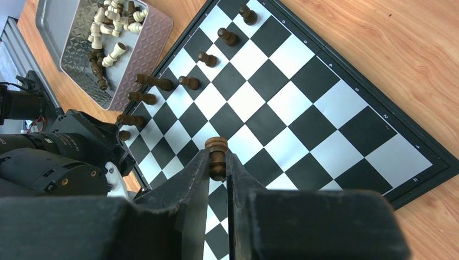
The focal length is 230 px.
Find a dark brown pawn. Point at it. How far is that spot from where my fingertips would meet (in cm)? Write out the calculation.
Where the fingertips would meet: pixel (217, 156), depth ≈ 14.9 cm
Dark brown pawn: pixel (217, 145), depth ≈ 15.1 cm
Ahead = object depth − fingertip depth = 15.1 − 14.9 = 0.2 cm
Right of the fingertips ≈ 0.0 cm
Down from the fingertips ≈ -0.7 cm
Total distance = √(ahead² + right² + down²) = √(0.2² + 0.0² + (-0.7)²) = 0.7 cm
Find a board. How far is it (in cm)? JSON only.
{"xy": [303, 108], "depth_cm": 24.6}
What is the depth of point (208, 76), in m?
0.302
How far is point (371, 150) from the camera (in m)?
0.217
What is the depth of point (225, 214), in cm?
28.9
